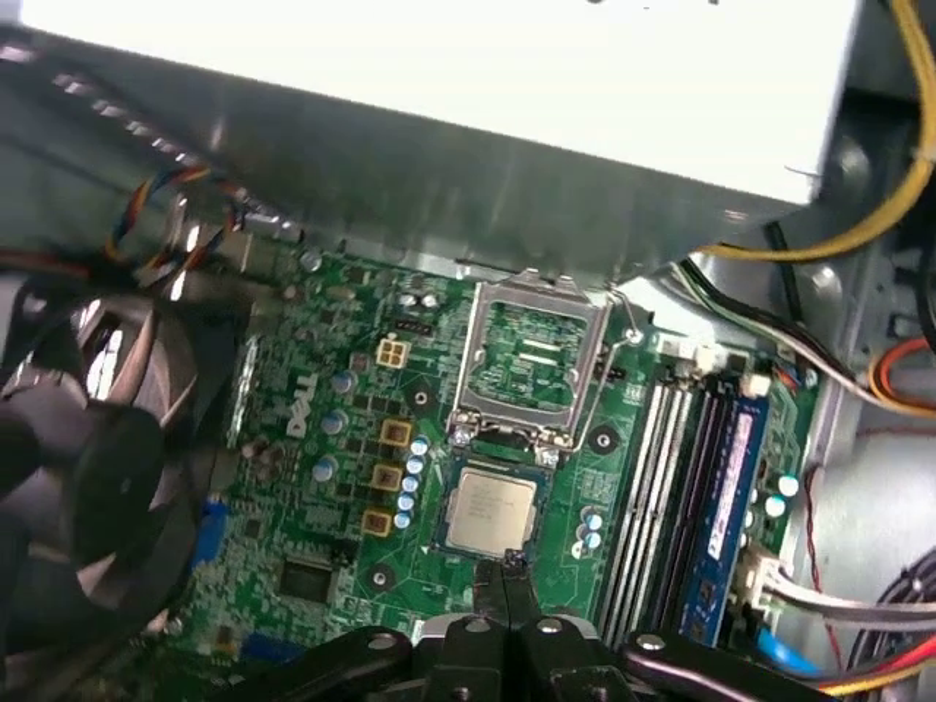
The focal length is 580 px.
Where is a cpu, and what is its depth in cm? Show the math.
Position in the image: (492, 511)
Opposite edges: (451, 502), (533, 523)
Size in pixels = √((533 - 451)² + (523 - 502)²) = 85 px
True size ≈ 3.3 cm
Distance = focal length · true size / size in pixels = 580 · 3.3 / 85 = 22.5 cm
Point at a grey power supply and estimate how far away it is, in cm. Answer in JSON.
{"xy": [439, 88], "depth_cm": 9.1}
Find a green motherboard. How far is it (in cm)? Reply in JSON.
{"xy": [322, 512], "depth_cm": 23.4}
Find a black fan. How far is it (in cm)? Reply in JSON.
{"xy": [88, 468], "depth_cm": 12.3}
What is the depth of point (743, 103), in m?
0.090
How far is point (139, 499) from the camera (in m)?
0.145
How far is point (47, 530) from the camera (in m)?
0.120
